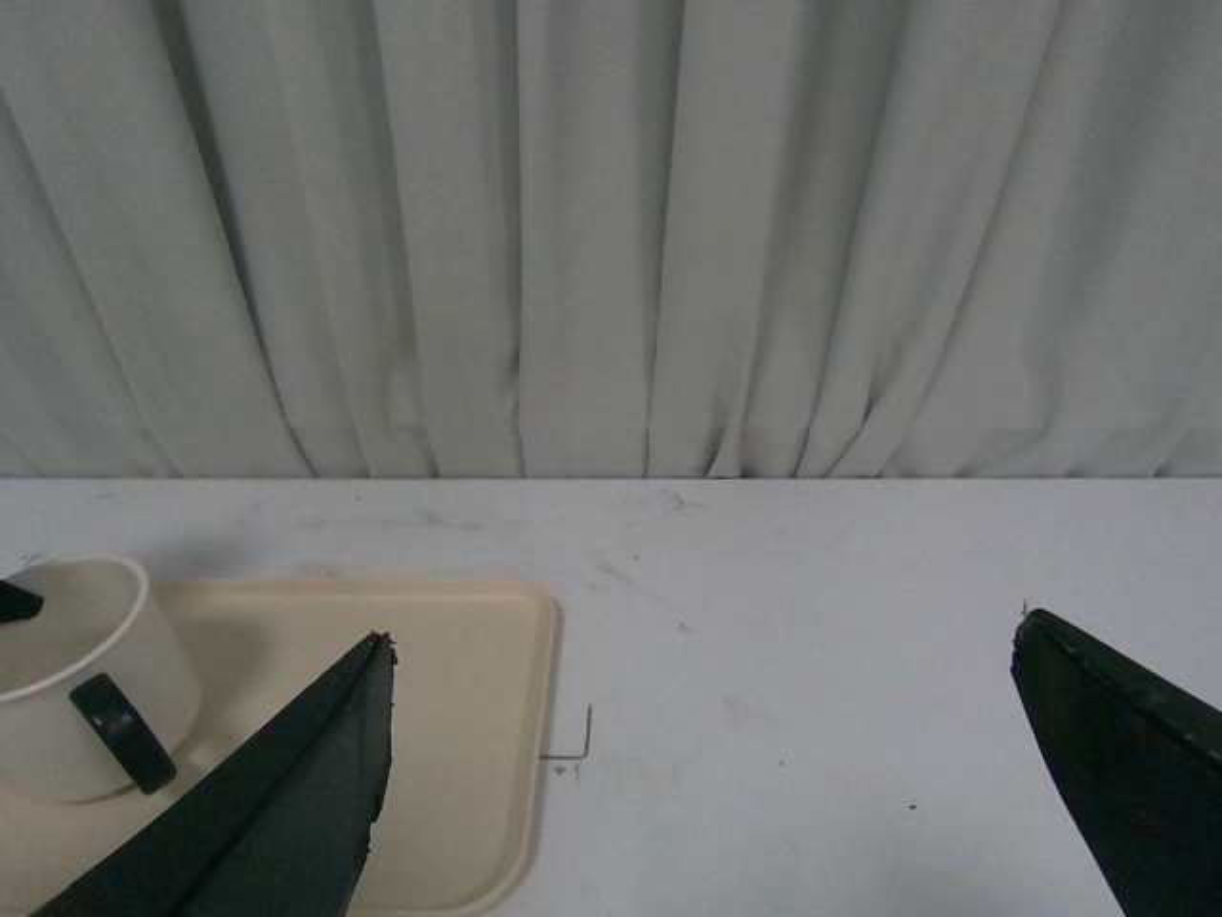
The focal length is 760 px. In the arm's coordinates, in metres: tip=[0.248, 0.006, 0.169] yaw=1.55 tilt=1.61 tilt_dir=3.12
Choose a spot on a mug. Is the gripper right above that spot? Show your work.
Mug: pixel (100, 682)
Spot straight below the gripper: below the image
Offset right in the image: about -0.235 m
Offset up in the image: about 0.166 m
Image right, in the arm's axes = (cos(yaw), sin(yaw)) = (cos(1.55), sin(1.55)) = (0.021, 1.000)
Image up, in the arm's axes = (-sin(yaw), cos(yaw)) = (-1.000, 0.021)
Move = offset right * image right + offset up * image up = -0.235 * (0.021, 1.000) + 0.166 * (-1.000, 0.021) = (-0.171, -0.232) m
New position = tip + move = (0.248, 0.006) + (-0.171, -0.232) = (0.077, -0.226) m
Distance to move = sqrt((-0.171)^2 + (-0.232)^2) = 0.288 m
Lined up (within 0.02 m)? 0.288 >= 0.02, so no
